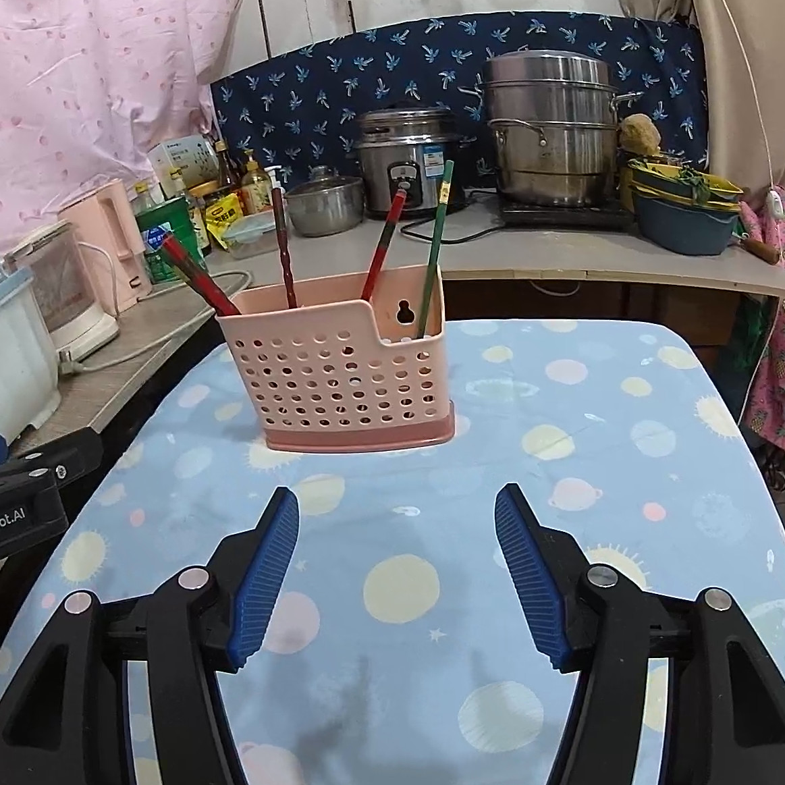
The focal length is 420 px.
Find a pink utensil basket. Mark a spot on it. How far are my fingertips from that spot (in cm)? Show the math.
Where the fingertips would meet: pixel (400, 507), depth: about 12.9 cm
Pink utensil basket: pixel (332, 379), depth: about 34.1 cm
Forward = object depth - fingertip depth = 34.1 - 12.9 = 21.2 cm
Right of the fingertips: about -5.4 cm
Down from the fingertips: about -4.8 cm
Straight-line distance = sqrt(forward^2 + right^2 + down^2) = sqrt(21.2^2 + (-5.4)^2 + (-4.8)^2) = 22.4 cm
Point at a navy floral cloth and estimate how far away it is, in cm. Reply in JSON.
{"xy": [291, 107], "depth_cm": 100.1}
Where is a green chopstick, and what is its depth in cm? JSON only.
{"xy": [448, 168], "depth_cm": 31.0}
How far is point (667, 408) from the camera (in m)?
0.356
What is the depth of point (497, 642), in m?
0.222
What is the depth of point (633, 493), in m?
0.289
